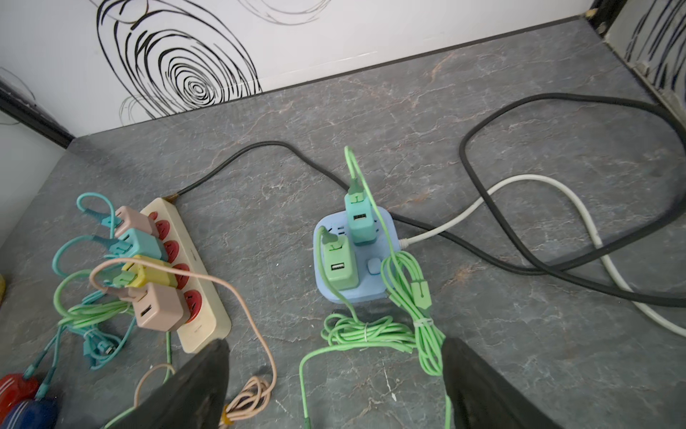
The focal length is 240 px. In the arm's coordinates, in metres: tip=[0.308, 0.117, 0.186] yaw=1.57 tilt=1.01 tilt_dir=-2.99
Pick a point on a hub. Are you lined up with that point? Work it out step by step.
Hub: pixel (353, 293)
Going straight down, the gripper lands at: (376, 359)
Gap right in the picture: about -0.017 m
Gap up in the picture: about 0.055 m
Picture right, in the arm's axes = (cos(yaw), sin(yaw)) = (cos(1.57), sin(1.57)) = (0.001, 1.000)
Picture up, in the arm's axes = (-sin(yaw), cos(yaw)) = (-1.000, 0.001)
Move = gap right * picture right + gap up * picture up = -0.017 * (0.001, 1.000) + 0.055 * (-1.000, 0.001) = (-0.055, -0.017) m
New position = tip + move = (0.308, 0.117) + (-0.055, -0.017) = (0.253, 0.100) m
Distance to move = sqrt((-0.055)^2 + (-0.017)^2) = 0.058 m
Lined up (within 0.02 m)? 0.058 >= 0.02, so no
